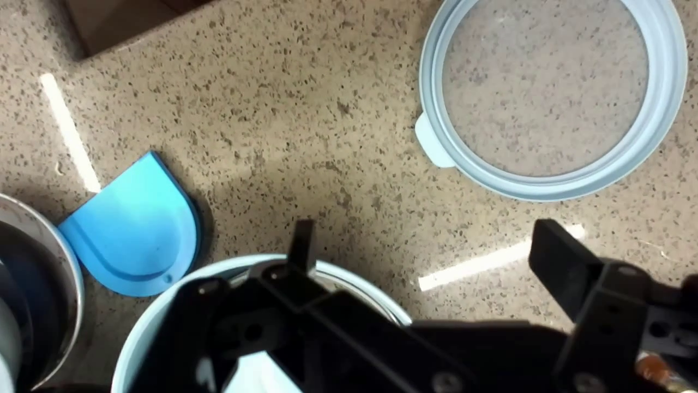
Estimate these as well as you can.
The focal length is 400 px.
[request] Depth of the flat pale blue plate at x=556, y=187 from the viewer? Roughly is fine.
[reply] 31cm
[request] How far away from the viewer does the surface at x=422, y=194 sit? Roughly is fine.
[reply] 33cm
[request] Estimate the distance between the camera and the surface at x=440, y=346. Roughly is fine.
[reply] 8cm
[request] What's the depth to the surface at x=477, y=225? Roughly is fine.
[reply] 32cm
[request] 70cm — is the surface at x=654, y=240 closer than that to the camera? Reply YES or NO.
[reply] YES
